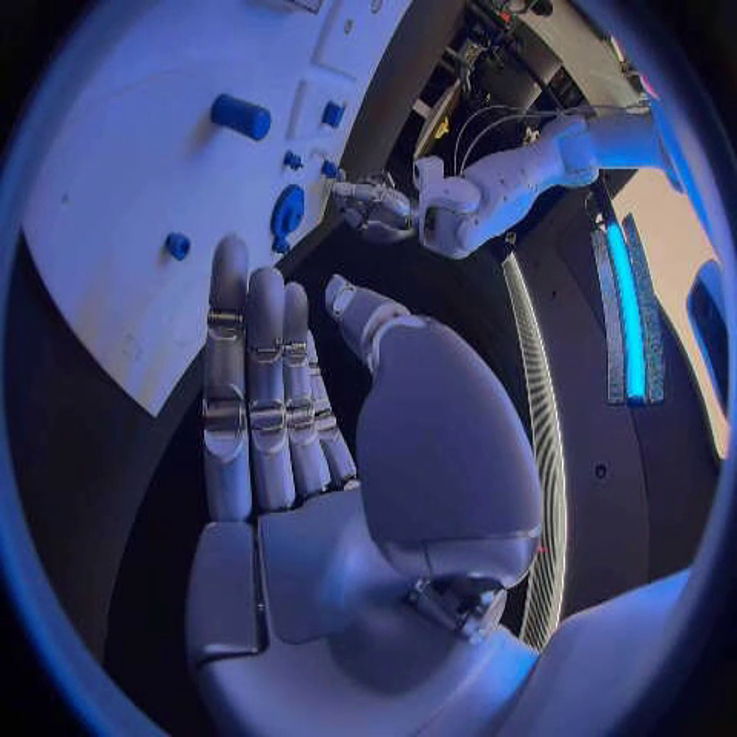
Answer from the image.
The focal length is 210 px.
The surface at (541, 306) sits 1.51 metres from the camera.
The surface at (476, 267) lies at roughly 1.74 metres from the camera.
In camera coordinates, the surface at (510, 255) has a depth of 2.08 metres.
